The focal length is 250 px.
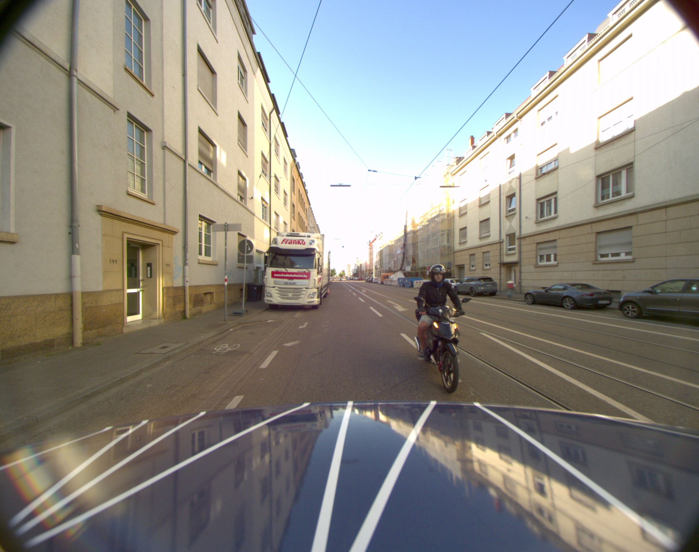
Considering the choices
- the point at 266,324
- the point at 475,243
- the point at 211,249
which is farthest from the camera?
the point at 475,243

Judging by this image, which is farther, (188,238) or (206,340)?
(188,238)

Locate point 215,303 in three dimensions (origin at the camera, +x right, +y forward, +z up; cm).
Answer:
(-583, 1059, -107)

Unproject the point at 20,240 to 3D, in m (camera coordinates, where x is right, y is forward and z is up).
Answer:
(-5.55, 4.12, 0.65)

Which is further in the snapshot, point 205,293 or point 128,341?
point 205,293

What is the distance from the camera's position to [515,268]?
21.0 meters

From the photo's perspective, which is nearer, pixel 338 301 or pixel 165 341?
pixel 165 341

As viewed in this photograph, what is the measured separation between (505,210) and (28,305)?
87.2 ft

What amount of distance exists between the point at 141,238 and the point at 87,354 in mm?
3173

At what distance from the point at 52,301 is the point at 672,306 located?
54.1 feet

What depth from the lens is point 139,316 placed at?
713cm

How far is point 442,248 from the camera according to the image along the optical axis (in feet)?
105

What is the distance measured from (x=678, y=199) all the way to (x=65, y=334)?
20994mm

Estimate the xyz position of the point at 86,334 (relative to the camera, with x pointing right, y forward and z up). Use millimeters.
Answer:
(-5550, 5154, -1165)

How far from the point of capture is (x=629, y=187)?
12.8 meters

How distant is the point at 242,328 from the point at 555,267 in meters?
19.4

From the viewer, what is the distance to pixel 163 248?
7.48 metres

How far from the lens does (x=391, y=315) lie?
10.3 metres

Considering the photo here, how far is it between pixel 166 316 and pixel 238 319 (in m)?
2.20

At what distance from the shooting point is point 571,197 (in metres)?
15.4

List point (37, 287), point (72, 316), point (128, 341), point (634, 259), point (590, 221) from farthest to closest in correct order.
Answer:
point (590, 221) > point (634, 259) > point (128, 341) > point (72, 316) > point (37, 287)

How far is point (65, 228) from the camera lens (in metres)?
4.79

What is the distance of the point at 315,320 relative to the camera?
9.45 m
